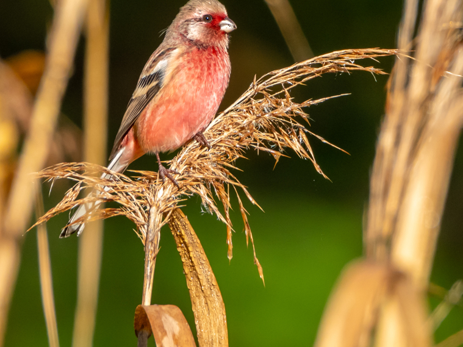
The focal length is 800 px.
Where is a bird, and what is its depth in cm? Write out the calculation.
Location: (174, 92)
Opposite edges: (78, 235), (224, 8)
Apparent size = sqrt((224 - 78)**2 + (235 - 8)**2) = 270 px
Actual size ~ 14.5 cm
Depth = focal length * actual size / apparent size = 800 * 14.5 / 270 = 43.0 cm
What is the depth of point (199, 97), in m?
0.420
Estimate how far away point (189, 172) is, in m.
0.311
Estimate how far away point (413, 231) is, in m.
0.223
